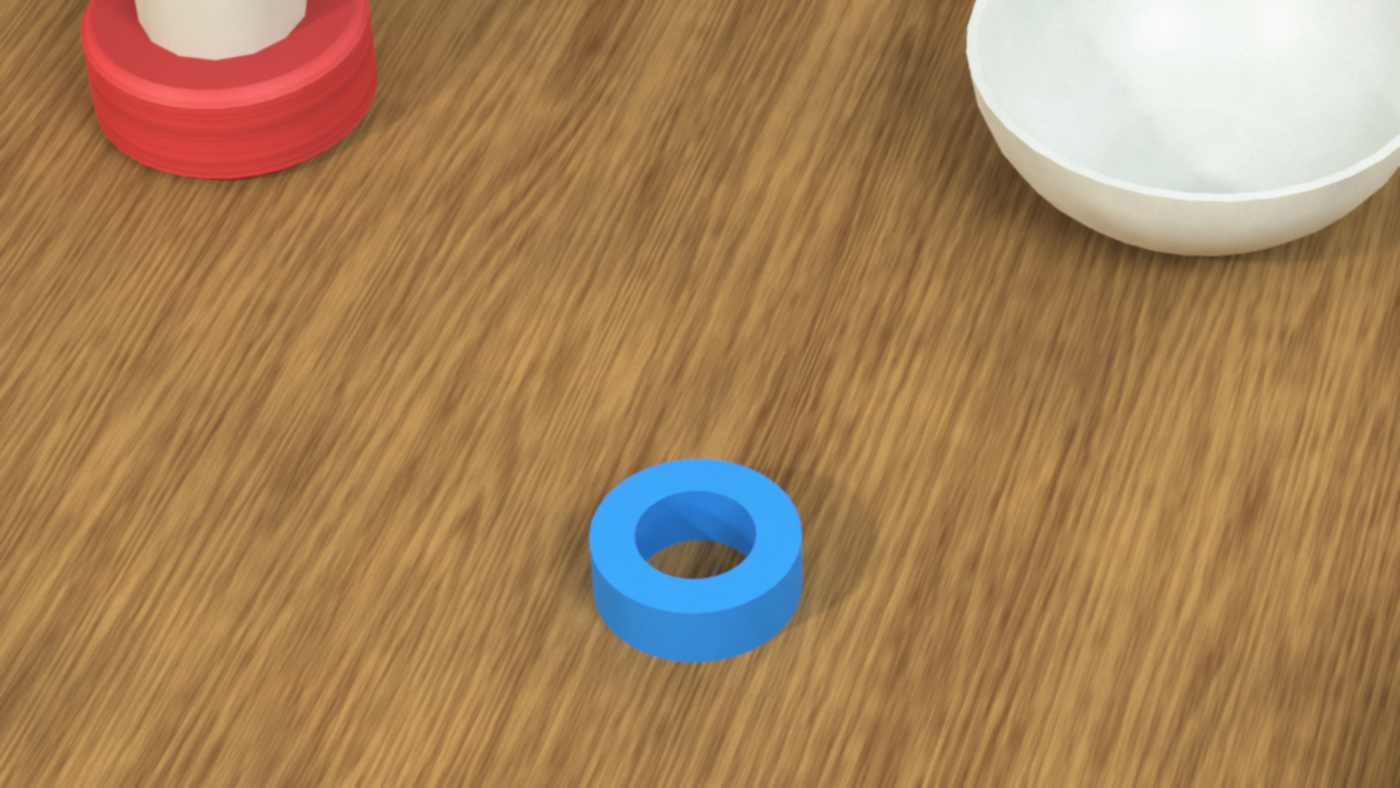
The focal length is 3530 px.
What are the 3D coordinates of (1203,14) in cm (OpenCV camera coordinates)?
(15.3, -11.6, 107.6)

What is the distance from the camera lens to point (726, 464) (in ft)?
3.099

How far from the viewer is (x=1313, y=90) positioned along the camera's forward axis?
3.479 ft

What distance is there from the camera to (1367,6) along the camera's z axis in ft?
3.441

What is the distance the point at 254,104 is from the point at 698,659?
236mm

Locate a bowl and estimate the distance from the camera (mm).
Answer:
(1193, 112), 1066 mm

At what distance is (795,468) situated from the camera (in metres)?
0.969

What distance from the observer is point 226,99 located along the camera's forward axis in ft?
3.412

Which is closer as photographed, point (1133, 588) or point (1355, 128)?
point (1133, 588)

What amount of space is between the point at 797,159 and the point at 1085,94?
0.294 ft

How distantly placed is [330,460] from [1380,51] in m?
0.333

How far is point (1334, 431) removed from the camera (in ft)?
3.193

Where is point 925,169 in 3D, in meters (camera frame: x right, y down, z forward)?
(0.068, -0.067, 1.058)

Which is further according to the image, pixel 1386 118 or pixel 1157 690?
pixel 1386 118

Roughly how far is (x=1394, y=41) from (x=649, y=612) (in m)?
0.299

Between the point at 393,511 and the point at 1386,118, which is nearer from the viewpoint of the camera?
the point at 393,511

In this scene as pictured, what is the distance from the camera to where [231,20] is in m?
1.041

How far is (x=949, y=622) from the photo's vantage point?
92.7 centimetres
